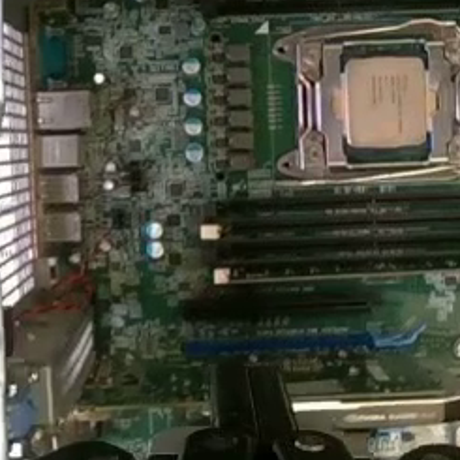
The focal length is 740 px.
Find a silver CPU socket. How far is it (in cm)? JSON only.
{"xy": [383, 91], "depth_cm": 35.0}
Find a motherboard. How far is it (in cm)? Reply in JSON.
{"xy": [357, 153], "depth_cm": 35.4}
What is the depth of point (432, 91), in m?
0.351
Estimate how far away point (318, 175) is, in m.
0.355
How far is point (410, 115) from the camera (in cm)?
35.0
